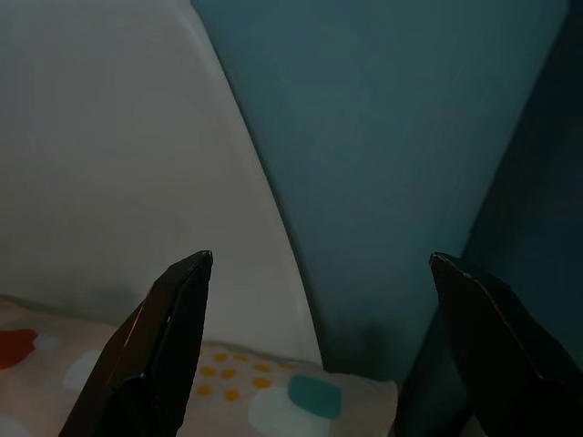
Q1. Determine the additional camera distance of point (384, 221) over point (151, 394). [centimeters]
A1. Around 38.2 cm.

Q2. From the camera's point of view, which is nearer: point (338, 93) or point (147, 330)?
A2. Point (147, 330).

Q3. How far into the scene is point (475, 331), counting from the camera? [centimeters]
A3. Around 8.5 cm.

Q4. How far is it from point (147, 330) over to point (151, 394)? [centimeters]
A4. Around 1.2 cm.

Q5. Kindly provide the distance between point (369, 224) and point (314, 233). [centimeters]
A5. Around 7.1 cm.

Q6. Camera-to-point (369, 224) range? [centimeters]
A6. Around 45.5 cm.

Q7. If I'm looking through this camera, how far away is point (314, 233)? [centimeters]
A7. Around 47.8 cm.

